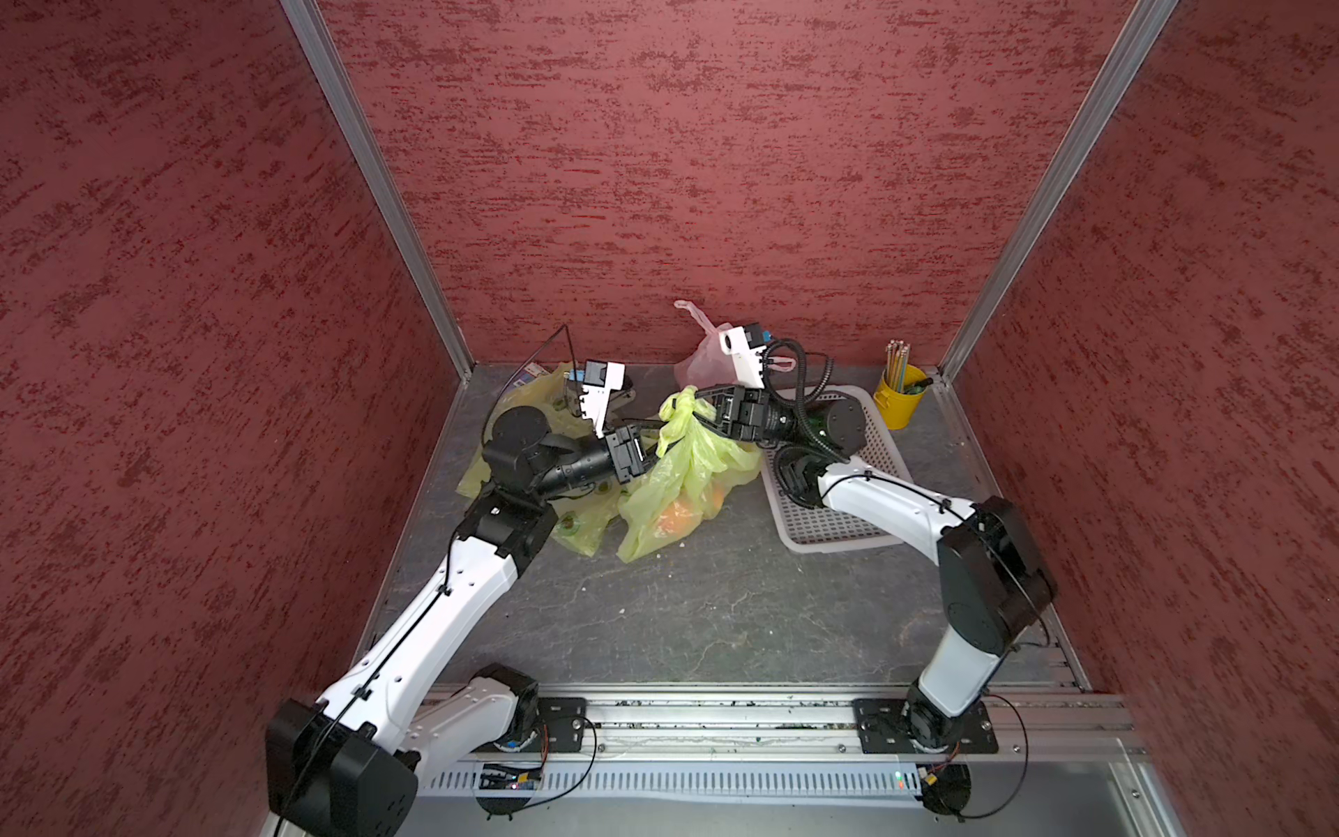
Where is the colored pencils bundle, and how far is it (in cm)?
(897, 351), 102.4 cm
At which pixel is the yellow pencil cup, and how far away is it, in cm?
(900, 410), 107.1 cm
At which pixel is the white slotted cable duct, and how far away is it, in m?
(455, 779), 0.716 m
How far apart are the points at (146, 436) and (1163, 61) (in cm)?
136.3
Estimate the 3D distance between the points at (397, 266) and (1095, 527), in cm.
133.6
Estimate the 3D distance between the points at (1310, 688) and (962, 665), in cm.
36.4
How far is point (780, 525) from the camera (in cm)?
85.6
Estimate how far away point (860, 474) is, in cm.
61.3
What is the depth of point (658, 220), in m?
0.967
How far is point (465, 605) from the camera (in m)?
0.474
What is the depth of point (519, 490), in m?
0.546
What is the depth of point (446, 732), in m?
0.518
